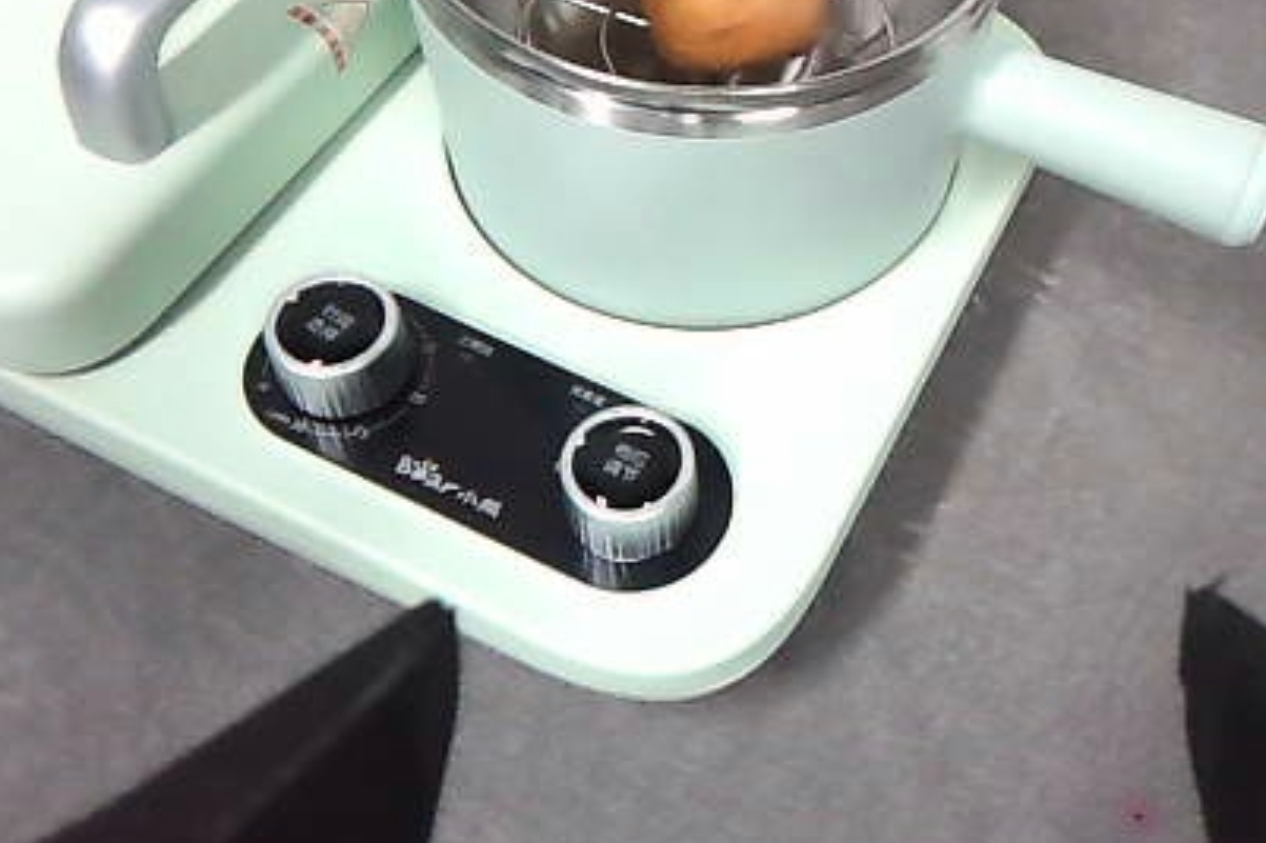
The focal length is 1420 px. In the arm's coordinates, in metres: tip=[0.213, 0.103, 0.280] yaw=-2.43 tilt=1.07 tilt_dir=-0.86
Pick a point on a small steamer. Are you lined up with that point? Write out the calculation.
Small steamer: at (683, 197)
Spot straight below the gripper: below the picture
Error right in the picture ≈ -0.033 m
Error up in the picture ≈ 0.183 m
Picture right, in the arm's axes = (cos(yaw), sin(yaw)) = (cos(-2.43), sin(-2.43)) = (-0.757, -0.653)
Picture up, in the arm's axes = (-sin(yaw), cos(yaw)) = (0.653, -0.757)
Move = error right × picture right + error up × picture up = -0.033 × (-0.757, -0.653) + 0.183 × (0.653, -0.757) = (0.144, -0.117) m
Goal = tip + move = (0.213, 0.103) + (0.144, -0.117) = (0.357, -0.014) m
Distance to move = √(0.144² + (-0.117)²) = 0.186 m
Lined up (within 0.02 m)? 0.186 ≥ 0.02, so no
